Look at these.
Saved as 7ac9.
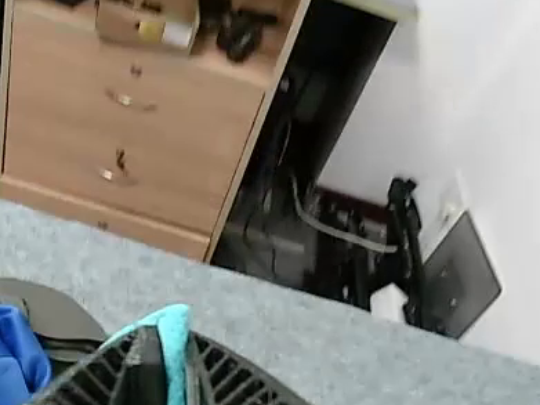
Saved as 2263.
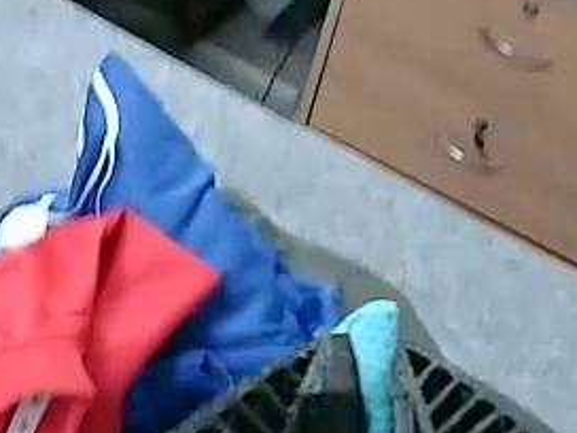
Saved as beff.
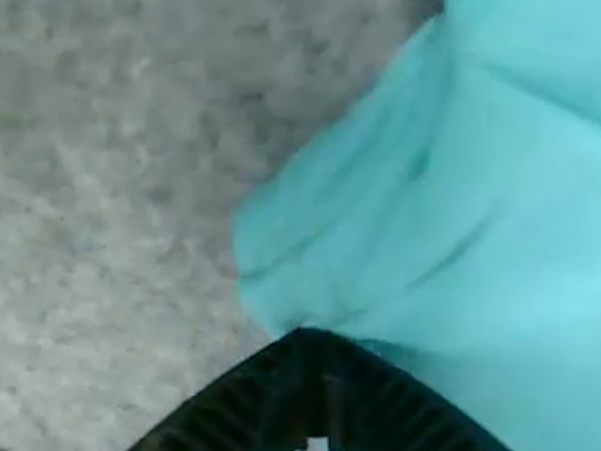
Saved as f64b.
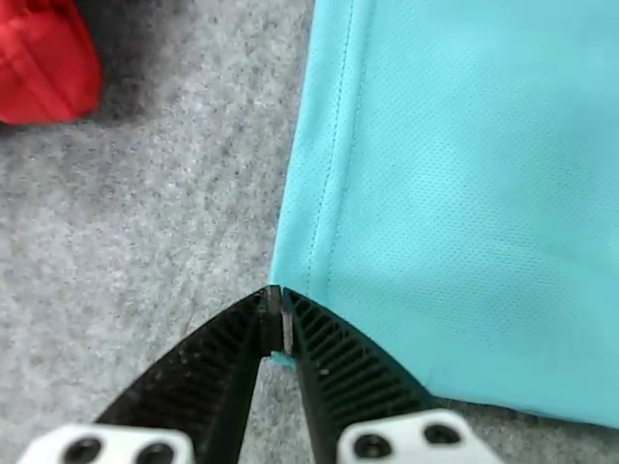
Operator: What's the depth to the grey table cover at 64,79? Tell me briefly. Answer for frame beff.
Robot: 11 centimetres, roughly.
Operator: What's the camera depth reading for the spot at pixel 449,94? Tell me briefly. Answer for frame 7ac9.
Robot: 151 centimetres.
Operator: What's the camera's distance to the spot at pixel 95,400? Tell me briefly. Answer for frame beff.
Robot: Approximately 15 centimetres.
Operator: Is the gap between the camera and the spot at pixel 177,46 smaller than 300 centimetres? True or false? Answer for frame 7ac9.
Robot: True
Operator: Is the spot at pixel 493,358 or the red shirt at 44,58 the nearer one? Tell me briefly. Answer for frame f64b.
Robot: The red shirt at 44,58 is closer to the camera.
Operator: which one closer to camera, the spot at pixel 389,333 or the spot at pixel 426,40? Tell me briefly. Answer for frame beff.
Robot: Closer: the spot at pixel 426,40
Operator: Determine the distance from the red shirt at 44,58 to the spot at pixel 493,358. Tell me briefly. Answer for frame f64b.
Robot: It's about 15 centimetres.
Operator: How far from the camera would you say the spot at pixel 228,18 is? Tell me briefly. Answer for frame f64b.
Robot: About 15 centimetres.
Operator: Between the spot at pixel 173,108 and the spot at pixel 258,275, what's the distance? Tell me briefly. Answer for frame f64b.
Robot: 6 centimetres
